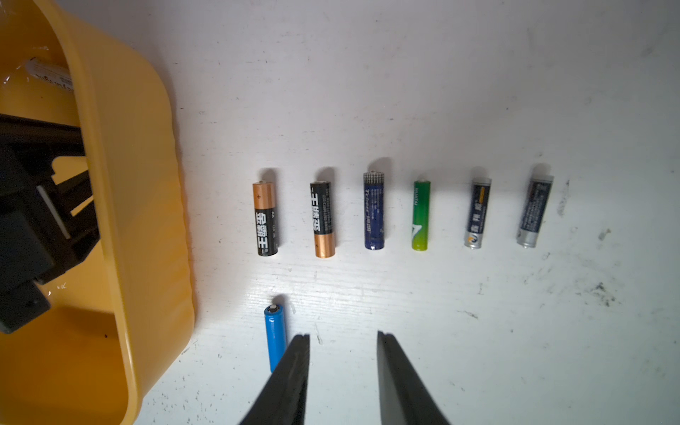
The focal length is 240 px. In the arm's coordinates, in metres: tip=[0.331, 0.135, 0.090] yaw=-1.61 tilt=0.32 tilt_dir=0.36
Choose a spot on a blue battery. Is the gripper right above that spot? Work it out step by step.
Blue battery: pixel (374, 177)
Where the gripper would land: (354, 267)
Offset right in the picture ≈ 0.013 m
Offset up in the picture ≈ 0.060 m
Picture right, in the arm's axes = (cos(yaw), sin(yaw)) = (cos(-1.61), sin(-1.61)) = (-0.039, -0.999)
Picture up, in the arm's axes = (-sin(yaw), cos(yaw)) = (0.999, -0.039)
Move = offset right · picture right + offset up · picture up = 0.013 · (-0.039, -0.999) + 0.060 · (0.999, -0.039) = (0.059, -0.015) m
Target = tip + move = (0.331, 0.135) + (0.059, -0.015) = (0.390, 0.120) m
Distance to move = √(0.059² + (-0.015)²) = 0.061 m
Lined up (within 0.02 m)? 0.061 ≥ 0.02, so no
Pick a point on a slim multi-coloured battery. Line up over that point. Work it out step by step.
Slim multi-coloured battery: pixel (542, 182)
Where the gripper would land: (354, 267)
Offset right in the picture ≈ 0.111 m
Offset up in the picture ≈ 0.058 m
Picture right, in the arm's axes = (cos(yaw), sin(yaw)) = (cos(-1.61), sin(-1.61)) = (-0.039, -0.999)
Picture up, in the arm's axes = (-sin(yaw), cos(yaw)) = (0.999, -0.039)
Move = offset right · picture right + offset up · picture up = 0.111 · (-0.039, -0.999) + 0.058 · (0.999, -0.039) = (0.054, -0.113) m
Target = tip + move = (0.331, 0.135) + (0.054, -0.113) = (0.385, 0.022) m
Distance to move = √(0.054² + (-0.113)²) = 0.125 m
Already lined up (within 0.02 m)? 0.125 ≥ 0.02, so no
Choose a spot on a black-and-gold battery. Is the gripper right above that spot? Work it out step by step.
Black-and-gold battery: pixel (319, 188)
Where the gripper would land: (354, 267)
Offset right in the picture ≈ -0.022 m
Offset up in the picture ≈ 0.053 m
Picture right, in the arm's axes = (cos(yaw), sin(yaw)) = (cos(-1.61), sin(-1.61)) = (-0.039, -0.999)
Picture up, in the arm's axes = (-sin(yaw), cos(yaw)) = (0.999, -0.039)
Move = offset right · picture right + offset up · picture up = -0.022 · (-0.039, -0.999) + 0.053 · (0.999, -0.039) = (0.054, 0.020) m
Target = tip + move = (0.331, 0.135) + (0.054, 0.020) = (0.385, 0.155) m
Distance to move = √(0.054² + 0.020²) = 0.058 m
Lined up (within 0.02 m)? 0.058 ≥ 0.02, so no
